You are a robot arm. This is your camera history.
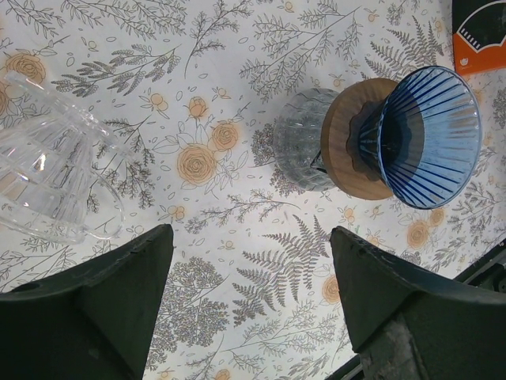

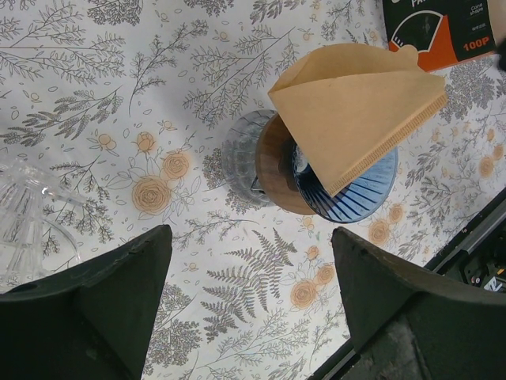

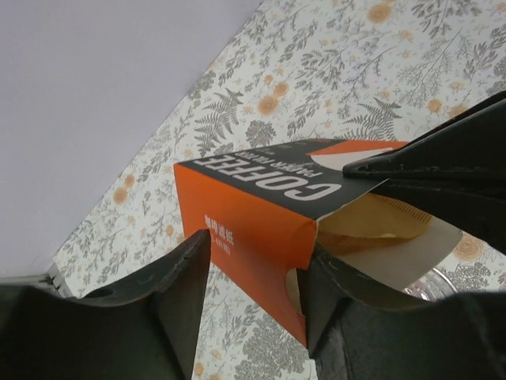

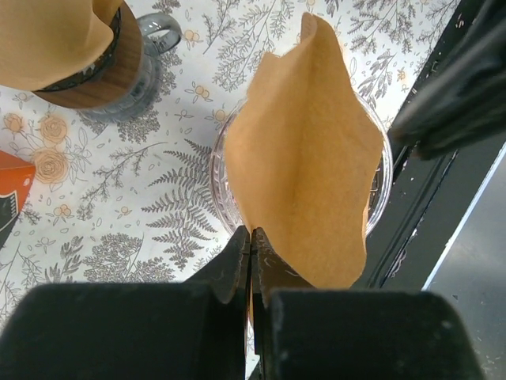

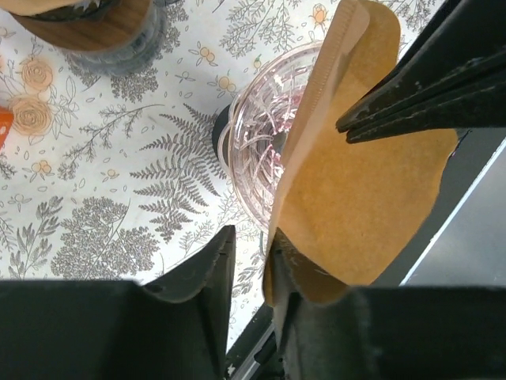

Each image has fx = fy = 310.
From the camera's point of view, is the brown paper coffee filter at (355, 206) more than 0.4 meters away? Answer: No.
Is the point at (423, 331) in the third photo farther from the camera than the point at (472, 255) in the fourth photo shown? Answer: No.
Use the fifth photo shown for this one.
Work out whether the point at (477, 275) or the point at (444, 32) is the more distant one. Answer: The point at (477, 275).
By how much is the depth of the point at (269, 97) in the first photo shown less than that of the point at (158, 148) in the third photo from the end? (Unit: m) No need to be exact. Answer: 0.36 meters.
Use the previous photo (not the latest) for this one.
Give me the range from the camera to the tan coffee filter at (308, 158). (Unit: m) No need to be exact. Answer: 0.14 meters.
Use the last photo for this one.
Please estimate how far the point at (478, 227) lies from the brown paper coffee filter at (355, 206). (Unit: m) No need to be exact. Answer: 0.43 meters.
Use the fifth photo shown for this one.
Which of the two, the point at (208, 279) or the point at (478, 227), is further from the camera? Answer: The point at (478, 227).
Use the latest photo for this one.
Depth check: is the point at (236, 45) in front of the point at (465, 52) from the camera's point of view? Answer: No.
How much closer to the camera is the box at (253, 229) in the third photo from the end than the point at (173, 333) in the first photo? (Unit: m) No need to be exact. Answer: 0.19 meters.
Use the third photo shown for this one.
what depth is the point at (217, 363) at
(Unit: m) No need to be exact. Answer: 0.55 meters.
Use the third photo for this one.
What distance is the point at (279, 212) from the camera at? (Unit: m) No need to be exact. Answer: 0.12 meters.
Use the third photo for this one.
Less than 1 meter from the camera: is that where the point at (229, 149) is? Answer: Yes.
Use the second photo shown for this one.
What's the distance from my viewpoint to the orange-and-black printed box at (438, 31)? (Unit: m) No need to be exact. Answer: 0.36 meters.
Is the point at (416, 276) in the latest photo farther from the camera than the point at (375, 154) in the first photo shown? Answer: Yes.
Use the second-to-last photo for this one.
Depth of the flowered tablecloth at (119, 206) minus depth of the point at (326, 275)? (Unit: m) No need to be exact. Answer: 0.22 meters.
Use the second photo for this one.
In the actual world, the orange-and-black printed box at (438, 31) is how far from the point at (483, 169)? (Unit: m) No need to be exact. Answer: 0.29 meters.
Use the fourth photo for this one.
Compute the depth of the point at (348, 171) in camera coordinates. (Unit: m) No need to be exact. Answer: 0.13 meters.
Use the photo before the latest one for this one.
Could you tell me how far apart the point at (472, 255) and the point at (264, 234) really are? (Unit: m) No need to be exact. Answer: 0.45 meters.
